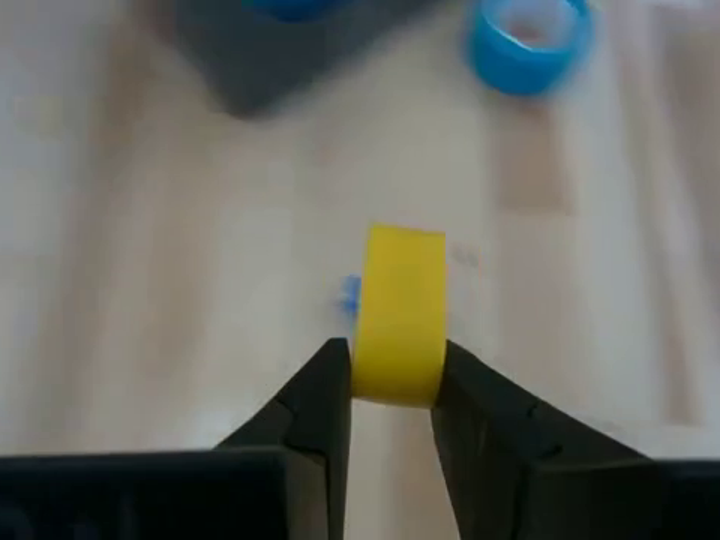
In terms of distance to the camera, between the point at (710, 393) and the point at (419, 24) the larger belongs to the point at (419, 24).
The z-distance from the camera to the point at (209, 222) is two hundred thirty-four millimetres.
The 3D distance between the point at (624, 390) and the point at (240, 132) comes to two hundred twenty millimetres.
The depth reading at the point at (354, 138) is two hundred fifty-one millimetres.
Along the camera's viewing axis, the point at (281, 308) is two hundred twenty-two millimetres out.
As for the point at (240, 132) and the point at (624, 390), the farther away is the point at (240, 132).
